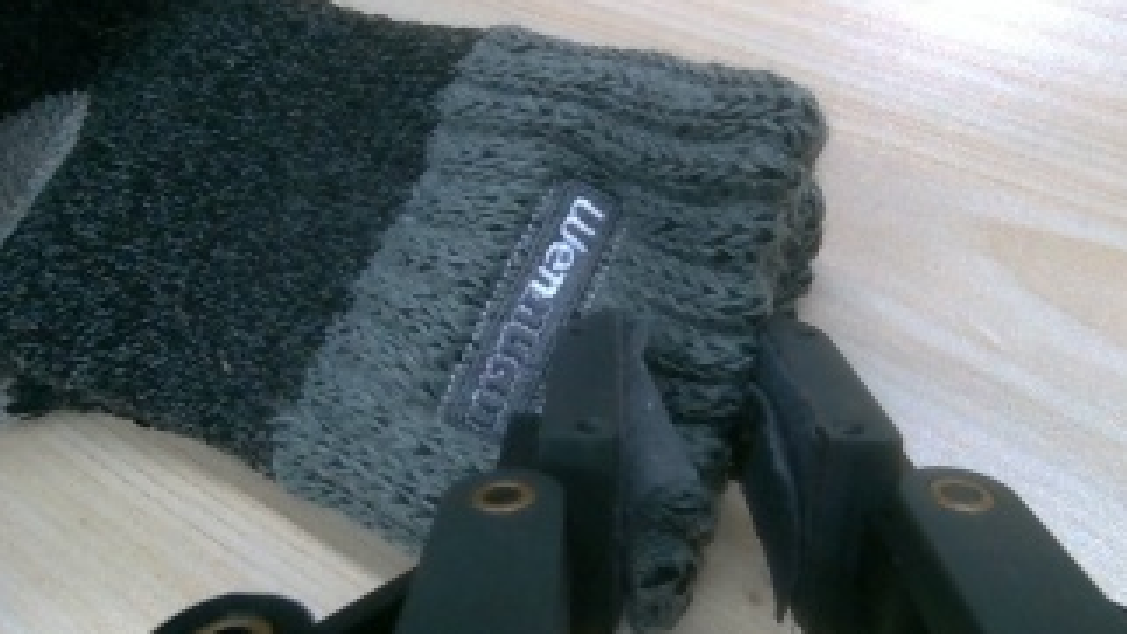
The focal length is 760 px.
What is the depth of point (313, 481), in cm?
10.0
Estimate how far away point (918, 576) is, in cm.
6.2
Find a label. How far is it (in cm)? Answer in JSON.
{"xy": [530, 313], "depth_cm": 9.8}
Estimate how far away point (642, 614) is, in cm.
8.7
